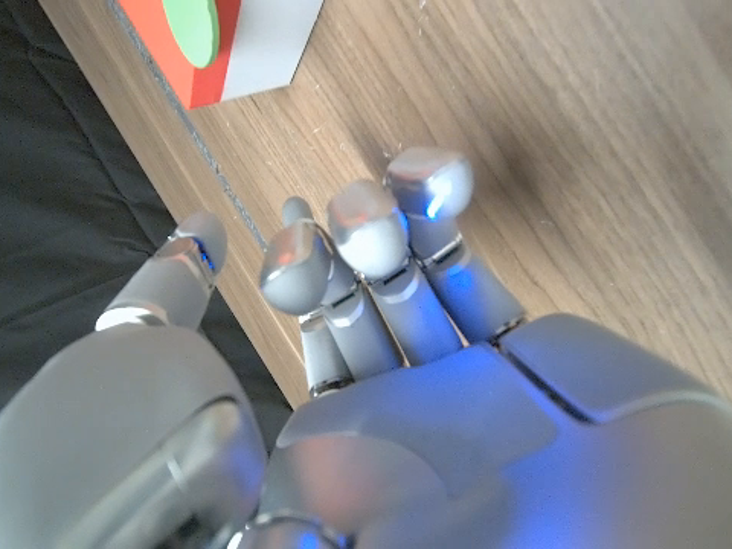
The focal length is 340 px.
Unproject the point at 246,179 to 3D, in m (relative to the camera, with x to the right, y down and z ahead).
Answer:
(-0.128, -0.093, 0.356)

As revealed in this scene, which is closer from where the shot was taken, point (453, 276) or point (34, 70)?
point (453, 276)

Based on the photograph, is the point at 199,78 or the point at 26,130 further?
the point at 26,130

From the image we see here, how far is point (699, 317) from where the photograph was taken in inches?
5.89

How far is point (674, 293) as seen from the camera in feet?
0.497

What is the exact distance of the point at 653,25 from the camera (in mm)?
122

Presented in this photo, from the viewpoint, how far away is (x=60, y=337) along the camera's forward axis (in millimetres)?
488

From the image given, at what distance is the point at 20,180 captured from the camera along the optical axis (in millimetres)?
513

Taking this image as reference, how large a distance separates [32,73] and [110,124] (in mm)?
134

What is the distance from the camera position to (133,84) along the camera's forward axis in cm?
45.3

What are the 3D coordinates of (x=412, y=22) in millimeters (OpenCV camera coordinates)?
(22, -114, 173)

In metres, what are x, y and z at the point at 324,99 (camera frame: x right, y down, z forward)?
(-0.029, -0.109, 0.233)

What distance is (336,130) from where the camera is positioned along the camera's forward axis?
0.237 m

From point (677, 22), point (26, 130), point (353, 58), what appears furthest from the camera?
point (26, 130)

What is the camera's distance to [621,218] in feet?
0.499

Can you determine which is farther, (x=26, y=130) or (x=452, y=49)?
(x=26, y=130)

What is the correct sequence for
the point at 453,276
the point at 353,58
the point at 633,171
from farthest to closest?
the point at 353,58, the point at 633,171, the point at 453,276

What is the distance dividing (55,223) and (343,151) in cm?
56.8

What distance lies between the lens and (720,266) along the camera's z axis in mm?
138

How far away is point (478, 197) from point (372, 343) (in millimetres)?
121

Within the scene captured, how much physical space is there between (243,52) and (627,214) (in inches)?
8.02

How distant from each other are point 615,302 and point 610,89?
0.086 m

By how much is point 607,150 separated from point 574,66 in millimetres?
33
